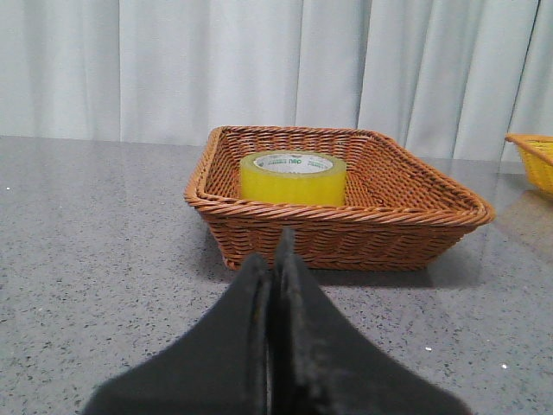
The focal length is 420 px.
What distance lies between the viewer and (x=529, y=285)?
1.156 feet

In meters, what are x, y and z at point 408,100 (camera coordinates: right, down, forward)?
(0.239, -0.160, 0.777)

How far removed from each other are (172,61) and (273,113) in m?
0.197

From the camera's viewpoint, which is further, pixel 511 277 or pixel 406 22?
pixel 406 22

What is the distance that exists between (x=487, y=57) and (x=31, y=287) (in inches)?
30.16

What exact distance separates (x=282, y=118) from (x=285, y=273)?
2.251 feet

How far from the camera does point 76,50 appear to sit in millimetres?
726

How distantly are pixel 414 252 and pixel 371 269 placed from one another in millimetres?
38

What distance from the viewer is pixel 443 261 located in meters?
0.385

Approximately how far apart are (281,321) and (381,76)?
28.17 inches

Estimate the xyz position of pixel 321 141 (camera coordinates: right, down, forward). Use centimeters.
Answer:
(6.5, -6.8, 61.6)

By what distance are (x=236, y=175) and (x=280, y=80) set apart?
25.8cm

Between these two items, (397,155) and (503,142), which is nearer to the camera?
(397,155)

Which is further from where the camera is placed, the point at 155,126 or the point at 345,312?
the point at 155,126

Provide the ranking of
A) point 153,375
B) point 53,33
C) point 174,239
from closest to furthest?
point 153,375 → point 174,239 → point 53,33

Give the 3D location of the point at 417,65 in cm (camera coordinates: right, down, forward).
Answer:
(25.0, -21.9, 75.7)

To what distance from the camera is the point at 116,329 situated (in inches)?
10.56

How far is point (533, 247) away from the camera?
16.88 inches

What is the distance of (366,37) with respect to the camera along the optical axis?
73.5cm

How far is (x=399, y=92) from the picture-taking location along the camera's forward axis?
30.16 inches

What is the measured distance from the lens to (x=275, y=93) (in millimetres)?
761

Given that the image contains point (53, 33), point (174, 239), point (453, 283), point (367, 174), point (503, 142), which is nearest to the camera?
point (453, 283)

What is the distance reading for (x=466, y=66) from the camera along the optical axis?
77.1 centimetres
